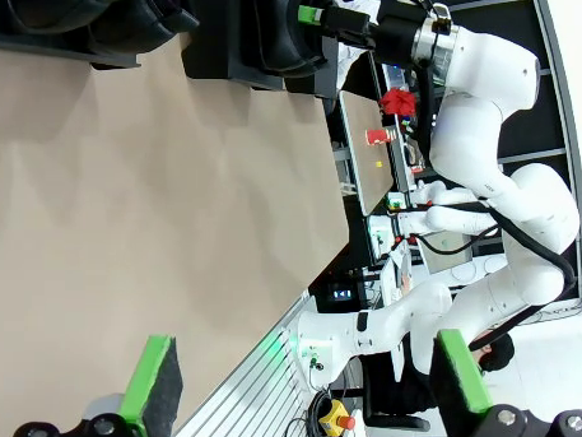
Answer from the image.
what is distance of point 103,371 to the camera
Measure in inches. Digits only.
14.8
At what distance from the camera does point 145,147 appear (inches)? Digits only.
19.3
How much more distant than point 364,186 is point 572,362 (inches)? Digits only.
45.8
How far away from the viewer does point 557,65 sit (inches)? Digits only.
149.9
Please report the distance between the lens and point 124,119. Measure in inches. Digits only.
18.2
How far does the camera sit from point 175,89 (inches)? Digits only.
22.3
